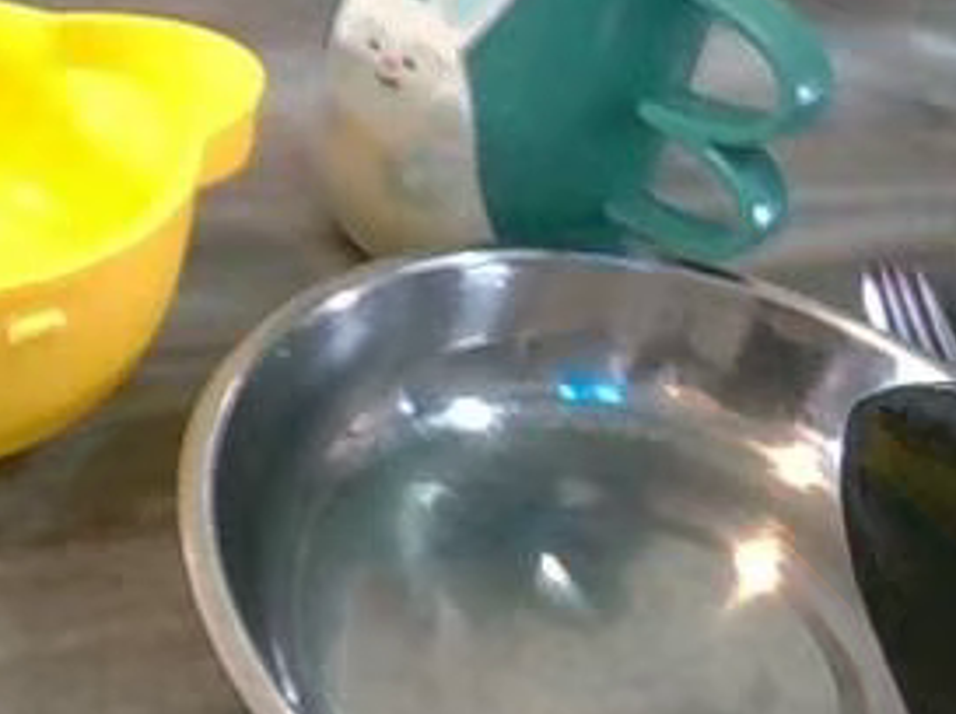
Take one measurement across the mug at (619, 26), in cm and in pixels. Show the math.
True size ≈ 9.3 cm
Edge pixels: (338, 17), (818, 33)
Apparent size = √((818 − 338)² + (33 − 17)²) = 480 px
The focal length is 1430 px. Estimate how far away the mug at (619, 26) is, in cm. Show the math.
Distance from the camera = focal length × true size ÷ apparent size = 1430 × 9.3 ÷ 480 = 27.7 cm
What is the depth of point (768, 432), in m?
0.274
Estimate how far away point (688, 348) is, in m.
0.281
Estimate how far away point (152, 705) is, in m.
0.216
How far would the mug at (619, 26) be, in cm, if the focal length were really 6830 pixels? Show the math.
Distance from the camera = focal length × true size ÷ apparent size = 6830 × 9.3 ÷ 480 = 132.3 cm
